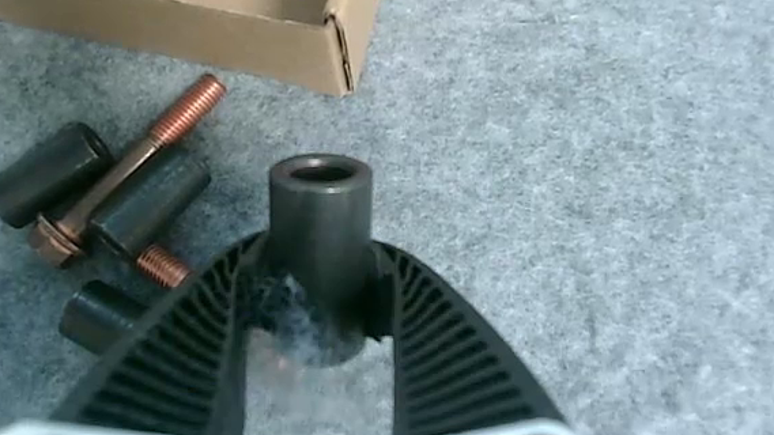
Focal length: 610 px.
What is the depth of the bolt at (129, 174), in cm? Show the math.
Physical size ~ 7.2 cm
Opposite edges: (39, 253), (223, 94)
Size in pixels = sqrt((223 - 39)**2 + (253 - 94)**2) = 243 px
Depth = focal length * physical size / size in pixels = 610 * 7.2 / 243 = 18.1 cm
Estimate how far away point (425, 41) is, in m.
0.206
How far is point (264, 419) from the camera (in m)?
0.175
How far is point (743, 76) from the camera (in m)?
0.197
